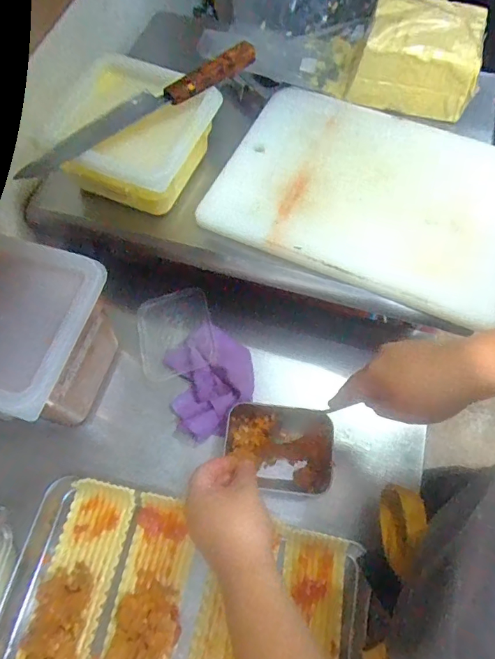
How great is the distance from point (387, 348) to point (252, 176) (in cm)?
31.6

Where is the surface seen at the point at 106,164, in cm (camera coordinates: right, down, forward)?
(-16.2, -18.9, 50.7)

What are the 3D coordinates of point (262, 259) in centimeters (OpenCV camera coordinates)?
(1.9, -9.1, 57.6)

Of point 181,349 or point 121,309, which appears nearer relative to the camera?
point 181,349

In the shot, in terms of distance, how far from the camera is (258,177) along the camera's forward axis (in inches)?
24.10

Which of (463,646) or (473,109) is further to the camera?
(473,109)

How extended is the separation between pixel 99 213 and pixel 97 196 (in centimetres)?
2.4

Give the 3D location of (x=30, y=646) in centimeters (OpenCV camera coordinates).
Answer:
(-23.7, 34.5, 48.2)

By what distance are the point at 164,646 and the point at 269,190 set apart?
22.33 inches

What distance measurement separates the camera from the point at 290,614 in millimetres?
357

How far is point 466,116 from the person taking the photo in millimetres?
674

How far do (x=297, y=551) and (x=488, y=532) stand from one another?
31.3 cm

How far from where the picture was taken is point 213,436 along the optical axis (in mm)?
598

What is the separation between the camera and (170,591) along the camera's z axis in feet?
1.678

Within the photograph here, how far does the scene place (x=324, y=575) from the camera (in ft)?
1.726

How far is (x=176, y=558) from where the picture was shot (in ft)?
1.739

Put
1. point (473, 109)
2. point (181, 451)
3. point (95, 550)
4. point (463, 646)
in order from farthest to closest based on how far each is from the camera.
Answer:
point (473, 109) → point (181, 451) → point (95, 550) → point (463, 646)

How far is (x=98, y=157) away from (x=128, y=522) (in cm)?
44.2

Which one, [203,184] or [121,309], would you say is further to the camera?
[121,309]

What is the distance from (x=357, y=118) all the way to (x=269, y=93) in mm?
139

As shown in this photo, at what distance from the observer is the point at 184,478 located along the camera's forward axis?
57.7cm

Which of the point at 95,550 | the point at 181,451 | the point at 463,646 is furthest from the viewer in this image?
the point at 181,451

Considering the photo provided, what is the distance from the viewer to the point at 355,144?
24.78 inches
